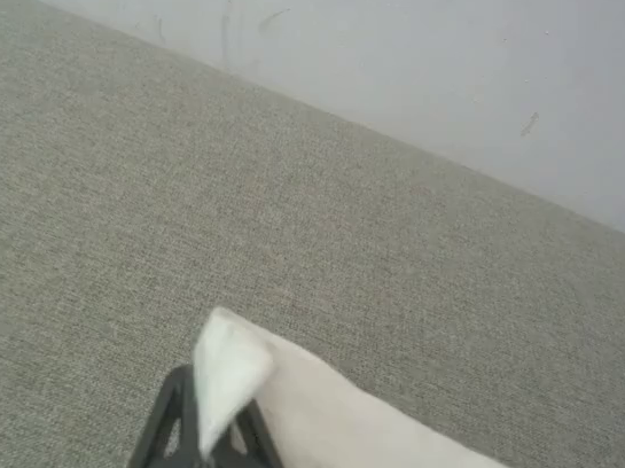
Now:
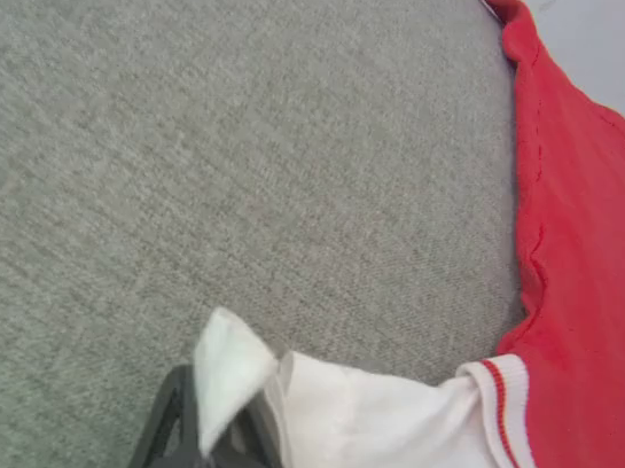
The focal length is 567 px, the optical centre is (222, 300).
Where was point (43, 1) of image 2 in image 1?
[13, 380]
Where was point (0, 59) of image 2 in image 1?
out of view
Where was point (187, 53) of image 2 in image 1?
[131, 376]
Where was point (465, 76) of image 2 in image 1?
[410, 279]
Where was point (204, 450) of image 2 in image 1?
on the gripper
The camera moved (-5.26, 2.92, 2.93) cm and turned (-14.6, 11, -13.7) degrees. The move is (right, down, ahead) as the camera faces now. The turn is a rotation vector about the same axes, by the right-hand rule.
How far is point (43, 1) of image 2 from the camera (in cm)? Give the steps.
In image 1: (13, 380)
Lens distortion: small
Without the rotation = (13, 380) rotated by (14.6, -11, 13.7) degrees = (-121, 165)
Shift in x = -121 - 43 = -164 px
Pixels from centre = -121 - 222 = -343 px
Depth = (focal length · move right - pixels from centre · move ahead) / shift = (567 · (-5.26) - (-343) · 2.93) / (-164) = (-2982.42 - (-1004.99)) / (-164) = -1977.43 / (-164) = 12.1 cm
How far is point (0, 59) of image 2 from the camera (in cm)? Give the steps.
In image 1: out of view, so can't triangulate
Depth by eye ≈ 11.3 cm
